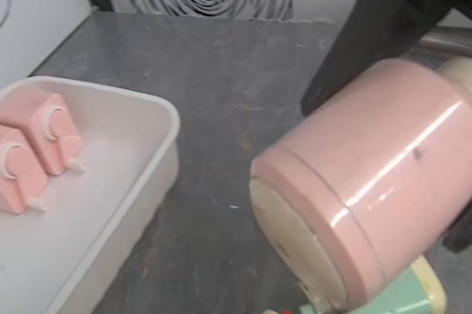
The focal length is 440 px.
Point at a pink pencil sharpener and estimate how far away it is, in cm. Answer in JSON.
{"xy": [361, 187], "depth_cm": 11.9}
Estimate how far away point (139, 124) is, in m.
0.484
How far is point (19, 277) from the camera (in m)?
0.422
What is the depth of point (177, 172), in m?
0.486
